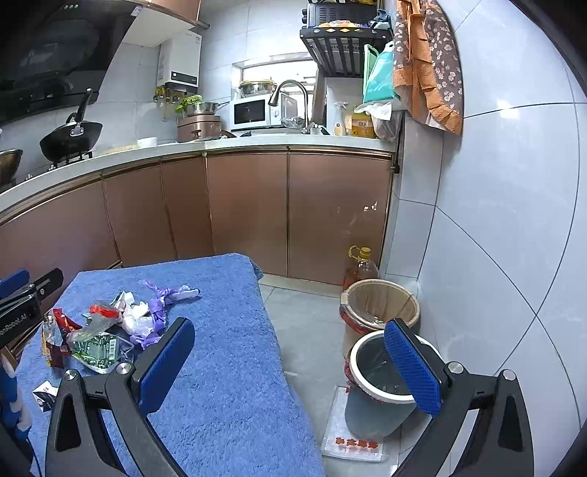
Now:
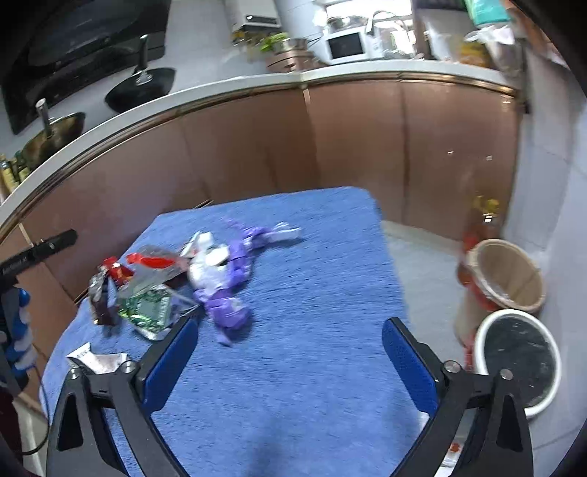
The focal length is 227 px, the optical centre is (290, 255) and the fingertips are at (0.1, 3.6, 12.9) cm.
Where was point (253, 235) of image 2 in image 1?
[165, 295]
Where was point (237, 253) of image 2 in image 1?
[156, 308]
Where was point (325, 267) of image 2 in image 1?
[217, 315]
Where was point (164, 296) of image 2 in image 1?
[111, 338]
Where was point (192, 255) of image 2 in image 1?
[122, 310]
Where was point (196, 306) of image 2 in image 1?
[132, 346]
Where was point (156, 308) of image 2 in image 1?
[103, 349]
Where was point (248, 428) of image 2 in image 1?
[187, 418]
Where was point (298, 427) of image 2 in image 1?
[218, 411]
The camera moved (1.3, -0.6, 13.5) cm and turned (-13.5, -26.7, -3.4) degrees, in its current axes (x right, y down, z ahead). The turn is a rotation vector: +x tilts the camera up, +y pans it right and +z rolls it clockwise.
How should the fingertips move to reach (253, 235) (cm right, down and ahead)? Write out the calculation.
Same point in image 1: (165, 295)
Lens distortion: too large to triangulate
Depth by eye ~ 32.9 cm
Right of the camera = (x - centre x) * depth / focal length = (253 - 290) * 32.9 / 227 = -5.4 cm
Down from the camera = (y - centre y) * depth / focal length = (235 - 255) * 32.9 / 227 = -2.9 cm
Offset = (right, down, depth) - fingertips = (-5.4, -2.9, 32.9) - (0.1, 3.6, 12.9) = (-5.5, -6.5, 20.0) cm
Between the fingers? no
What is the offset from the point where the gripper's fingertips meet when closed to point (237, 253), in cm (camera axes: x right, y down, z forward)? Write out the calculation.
Same point in image 1: (156, 308)
Lens distortion: too large to triangulate
Depth by eye ~ 30.1 cm
Right of the camera = (x - centre x) * depth / focal length = (237 - 290) * 30.1 / 227 = -7.0 cm
Down from the camera = (y - centre y) * depth / focal length = (253 - 255) * 30.1 / 227 = -0.3 cm
Offset = (right, down, depth) - fingertips = (-7.0, -0.3, 30.1) - (0.1, 3.6, 12.9) = (-7.1, -3.9, 17.2) cm
Between the fingers? no
